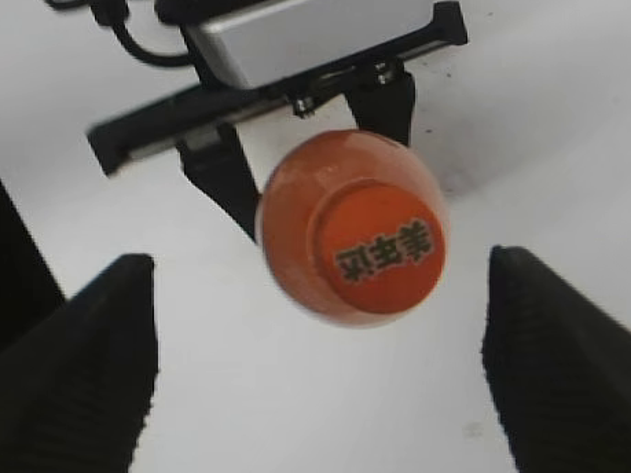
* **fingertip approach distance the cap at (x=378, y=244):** 2.6cm
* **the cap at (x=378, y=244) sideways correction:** Right: 1.2cm
